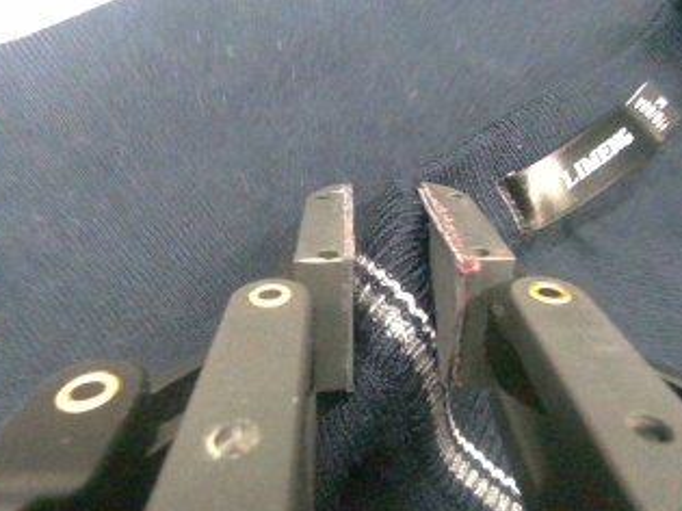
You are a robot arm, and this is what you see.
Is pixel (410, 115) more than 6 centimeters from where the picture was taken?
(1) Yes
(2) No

(1)

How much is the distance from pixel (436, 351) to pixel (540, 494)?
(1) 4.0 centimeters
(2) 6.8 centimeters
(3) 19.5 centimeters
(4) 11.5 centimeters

(1)

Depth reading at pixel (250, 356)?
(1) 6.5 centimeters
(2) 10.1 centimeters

(1)

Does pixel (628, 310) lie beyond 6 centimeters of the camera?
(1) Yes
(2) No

(1)

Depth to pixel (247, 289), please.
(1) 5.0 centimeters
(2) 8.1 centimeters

(2)

